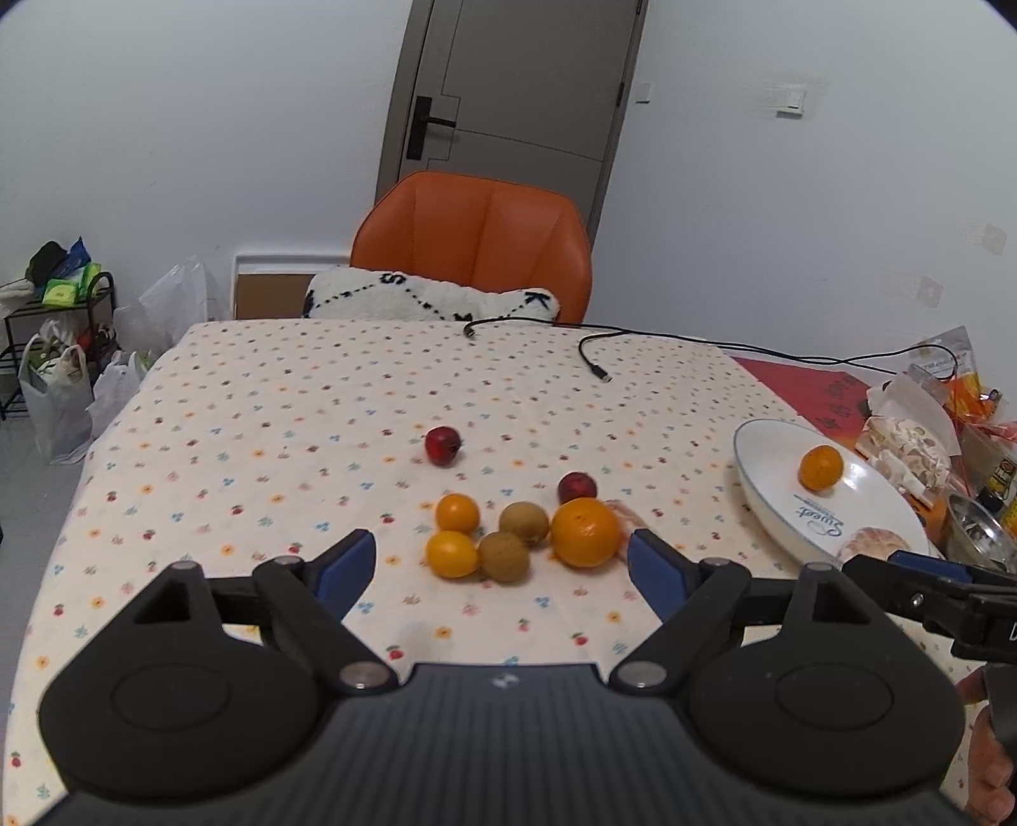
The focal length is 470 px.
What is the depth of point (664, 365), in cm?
56.0
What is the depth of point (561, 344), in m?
0.554
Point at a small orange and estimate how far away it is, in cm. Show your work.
Pixel: (457, 511)
Edge pixels: (435, 509), (479, 516)
Span in the image = sqrt((479 - 435)^2 + (516 - 509)^2) = 45 px
Physical span ≈ 2.4 cm
Distance from the camera = focal length * physical span / span in the image = 470 * 2.4 / 45 = 25.1 cm
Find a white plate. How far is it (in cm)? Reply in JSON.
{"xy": [775, 477], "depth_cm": 36.6}
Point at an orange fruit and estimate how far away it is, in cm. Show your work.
Pixel: (584, 526)
Edge pixels: (550, 535), (620, 529)
Span in the image = sqrt((620 - 550)^2 + (535 - 529)^2) = 70 px
Physical span ≈ 3.8 cm
Distance from the camera = focal length * physical span / span in the image = 470 * 3.8 / 70 = 25.5 cm
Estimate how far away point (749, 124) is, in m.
1.018
